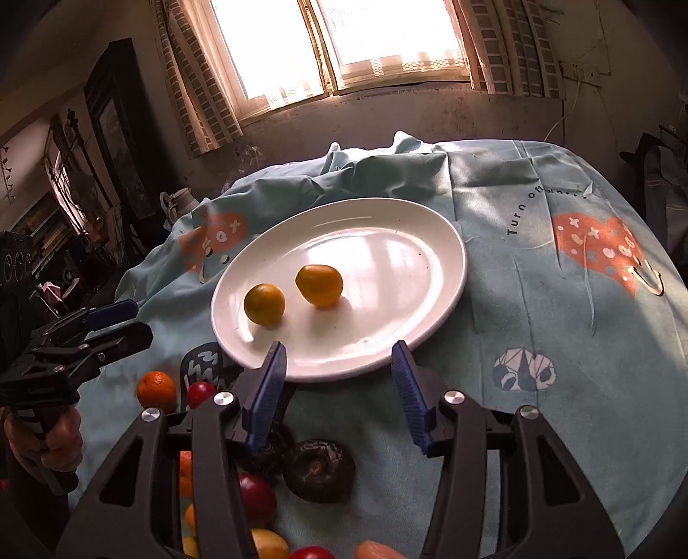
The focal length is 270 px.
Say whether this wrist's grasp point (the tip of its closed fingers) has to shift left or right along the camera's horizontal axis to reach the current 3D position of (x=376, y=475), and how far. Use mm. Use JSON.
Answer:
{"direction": "right", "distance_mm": 20}

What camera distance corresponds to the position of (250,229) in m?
0.402

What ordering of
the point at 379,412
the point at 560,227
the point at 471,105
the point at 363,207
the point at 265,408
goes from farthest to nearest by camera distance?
the point at 471,105 → the point at 363,207 → the point at 560,227 → the point at 379,412 → the point at 265,408

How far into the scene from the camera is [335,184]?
378 millimetres

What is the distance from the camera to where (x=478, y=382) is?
0.154 metres

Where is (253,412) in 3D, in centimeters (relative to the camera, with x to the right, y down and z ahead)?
(-2.7, 4.1, 7.1)

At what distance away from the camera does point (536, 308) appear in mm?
167

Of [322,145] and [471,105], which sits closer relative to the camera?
[471,105]

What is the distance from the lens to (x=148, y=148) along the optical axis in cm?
109.3

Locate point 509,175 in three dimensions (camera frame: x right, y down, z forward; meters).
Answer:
(0.229, -0.142, 0.286)

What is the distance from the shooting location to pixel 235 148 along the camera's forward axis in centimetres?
114.1

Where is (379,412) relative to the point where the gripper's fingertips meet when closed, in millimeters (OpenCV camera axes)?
(24, 52, 31)

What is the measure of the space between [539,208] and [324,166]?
404mm

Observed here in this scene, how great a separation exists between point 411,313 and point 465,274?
2.16 inches

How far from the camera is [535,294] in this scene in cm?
17.5

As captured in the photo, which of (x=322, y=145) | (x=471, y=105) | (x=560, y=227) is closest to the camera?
(x=560, y=227)

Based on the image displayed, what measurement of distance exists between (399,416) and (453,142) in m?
0.542

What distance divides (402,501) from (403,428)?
5.0 cm

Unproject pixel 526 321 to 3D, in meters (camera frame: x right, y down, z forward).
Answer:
(0.141, 0.032, 0.163)

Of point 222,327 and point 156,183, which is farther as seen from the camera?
point 156,183

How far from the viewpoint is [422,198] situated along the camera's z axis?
0.337 m

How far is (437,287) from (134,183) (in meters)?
1.808

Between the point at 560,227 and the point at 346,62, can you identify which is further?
the point at 346,62

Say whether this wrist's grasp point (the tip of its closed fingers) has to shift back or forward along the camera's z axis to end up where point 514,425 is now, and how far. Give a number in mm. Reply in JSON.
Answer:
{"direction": "back", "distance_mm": 69}

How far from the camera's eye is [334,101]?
880 mm

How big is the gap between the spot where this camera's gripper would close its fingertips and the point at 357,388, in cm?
6.3

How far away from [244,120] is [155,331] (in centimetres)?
110.1
